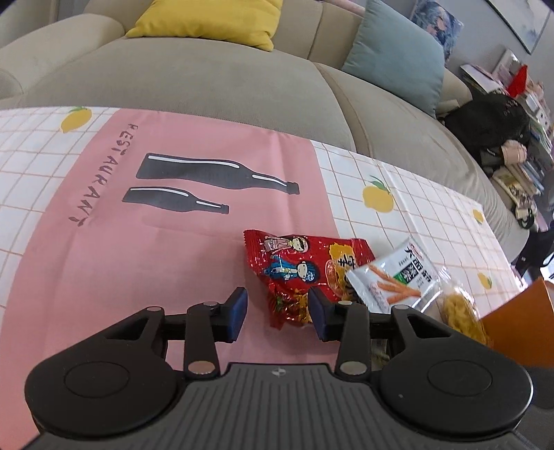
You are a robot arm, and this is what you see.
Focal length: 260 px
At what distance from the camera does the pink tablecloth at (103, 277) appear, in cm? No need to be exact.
16
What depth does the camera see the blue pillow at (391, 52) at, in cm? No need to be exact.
74
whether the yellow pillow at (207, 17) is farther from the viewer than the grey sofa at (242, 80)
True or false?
True.
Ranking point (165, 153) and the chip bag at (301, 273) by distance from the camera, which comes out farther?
point (165, 153)
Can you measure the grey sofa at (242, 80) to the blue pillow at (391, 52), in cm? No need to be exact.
70
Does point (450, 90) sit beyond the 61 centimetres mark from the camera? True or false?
True.
